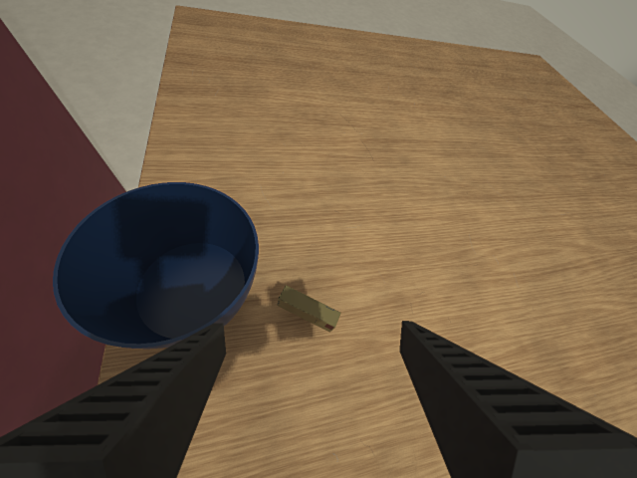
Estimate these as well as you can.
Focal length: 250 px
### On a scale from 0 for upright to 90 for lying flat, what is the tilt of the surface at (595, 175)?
Roughly 90°.

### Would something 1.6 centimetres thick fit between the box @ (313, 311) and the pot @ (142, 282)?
Yes.

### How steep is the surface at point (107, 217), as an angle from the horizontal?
Roughly 84°.

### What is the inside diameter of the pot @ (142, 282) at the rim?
Roughly 12.2 centimetres.

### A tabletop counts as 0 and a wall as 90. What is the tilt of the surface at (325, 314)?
Roughly 0°.

